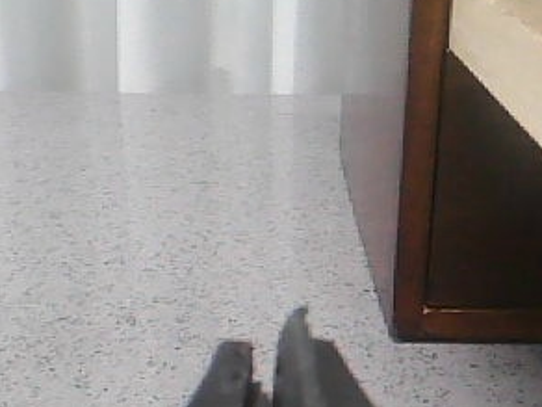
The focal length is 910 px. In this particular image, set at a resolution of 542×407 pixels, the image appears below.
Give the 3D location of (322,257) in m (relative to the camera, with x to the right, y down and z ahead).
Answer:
(0.024, 0.026, 0.435)

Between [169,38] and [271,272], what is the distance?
38.3cm

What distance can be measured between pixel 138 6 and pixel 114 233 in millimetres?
330

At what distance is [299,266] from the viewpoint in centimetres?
42.5

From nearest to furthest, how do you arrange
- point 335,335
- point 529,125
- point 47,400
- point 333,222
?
1. point 529,125
2. point 47,400
3. point 335,335
4. point 333,222

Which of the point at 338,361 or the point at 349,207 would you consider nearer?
the point at 338,361

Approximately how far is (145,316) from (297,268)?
0.268ft

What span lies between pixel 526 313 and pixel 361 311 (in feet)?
0.223

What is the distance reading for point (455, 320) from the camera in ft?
1.152

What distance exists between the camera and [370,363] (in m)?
0.340

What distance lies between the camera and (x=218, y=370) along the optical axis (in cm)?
11.8

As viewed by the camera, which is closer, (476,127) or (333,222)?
(476,127)

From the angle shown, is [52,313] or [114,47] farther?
[114,47]

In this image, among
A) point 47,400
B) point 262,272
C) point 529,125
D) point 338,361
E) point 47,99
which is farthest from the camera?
point 47,99

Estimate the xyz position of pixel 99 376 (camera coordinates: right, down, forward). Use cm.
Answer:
(-6.2, 6.2, 33.0)

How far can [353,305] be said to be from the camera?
0.387 metres

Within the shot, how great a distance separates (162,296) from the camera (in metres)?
0.394

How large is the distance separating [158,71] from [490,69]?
1.692 ft

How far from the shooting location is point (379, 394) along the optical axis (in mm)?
319

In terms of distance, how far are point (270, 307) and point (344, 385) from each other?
0.909ft

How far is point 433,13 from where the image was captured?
0.318 meters

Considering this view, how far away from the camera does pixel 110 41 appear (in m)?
0.753

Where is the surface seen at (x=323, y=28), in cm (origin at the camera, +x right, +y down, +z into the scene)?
(4.4, -14.5, 75.3)
